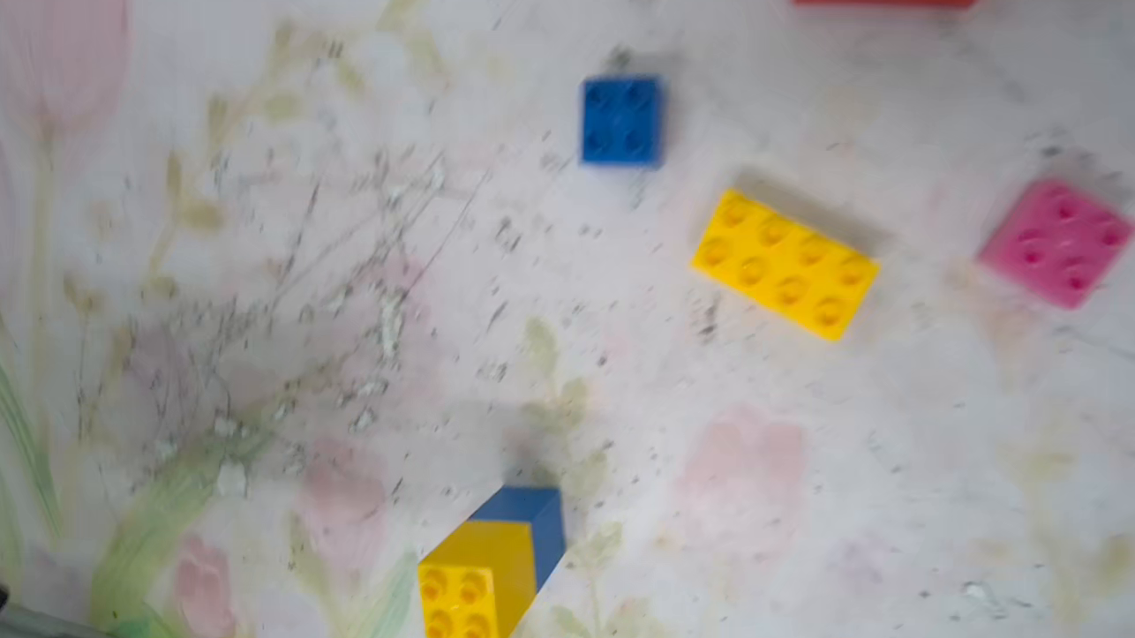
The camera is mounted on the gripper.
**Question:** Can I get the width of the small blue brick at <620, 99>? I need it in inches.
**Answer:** 1.3in or so.

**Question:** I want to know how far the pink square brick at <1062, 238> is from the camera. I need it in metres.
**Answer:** About 0.202m.

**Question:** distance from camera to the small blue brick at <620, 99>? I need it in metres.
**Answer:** It's 0.237m away.

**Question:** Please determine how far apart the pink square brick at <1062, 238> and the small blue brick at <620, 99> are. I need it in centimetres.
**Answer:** Just about 16.3cm.

